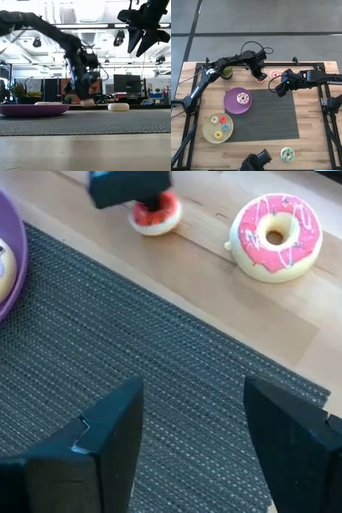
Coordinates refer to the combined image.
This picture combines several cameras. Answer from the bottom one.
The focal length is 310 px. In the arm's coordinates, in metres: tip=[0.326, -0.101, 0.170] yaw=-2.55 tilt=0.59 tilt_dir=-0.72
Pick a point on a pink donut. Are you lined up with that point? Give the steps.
Pink donut: at (276, 233)
Going straight down, the gripper lands at: (215, 401)
Gap right in the image ≈ 0.063 m
Gap up in the image ≈ 0.159 m
Image right, in the arm's axes = (cos(yaw), sin(yaw)) = (cos(-2.55), sin(-2.55)) = (-0.830, -0.558)
Image up, in the arm's axes = (-sin(yaw), cos(yaw)) = (0.558, -0.830)
Move = gap right × image right + gap up × image up = 0.063 × (-0.830, -0.558) + 0.159 × (0.558, -0.830) = (0.036, -0.167) m
New position = tip + move = (0.326, -0.101) + (0.036, -0.167) = (0.362, -0.268) m
Length of the move = √(0.036² + (-0.167)²) = 0.171 m
Lined up (within 0.02 m)? 0.171 ≥ 0.02, so no
